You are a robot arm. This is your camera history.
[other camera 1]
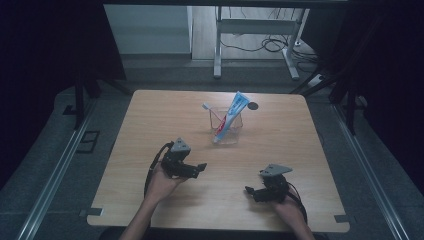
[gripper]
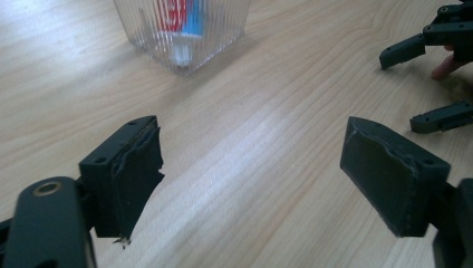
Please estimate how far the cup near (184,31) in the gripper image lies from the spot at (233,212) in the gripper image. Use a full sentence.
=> A straight line from the cup near (184,31) in the gripper image to the spot at (233,212) in the gripper image would be 143 millimeters long.
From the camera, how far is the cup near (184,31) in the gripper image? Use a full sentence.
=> The camera depth at the cup near (184,31) in the gripper image is 191 millimeters.
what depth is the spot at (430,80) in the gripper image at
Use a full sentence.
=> The estimated depth of the spot at (430,80) in the gripper image from the camera is 267 millimeters.
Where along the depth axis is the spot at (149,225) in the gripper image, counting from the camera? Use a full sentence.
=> Relative to the camera, the spot at (149,225) in the gripper image sits at a depth of 158 millimeters.
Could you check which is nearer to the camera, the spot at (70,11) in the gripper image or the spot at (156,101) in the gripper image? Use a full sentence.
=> Checking the spot at (70,11) in the gripper image against the spot at (156,101) in the gripper image, the one with less depth is the spot at (156,101) in the gripper image.
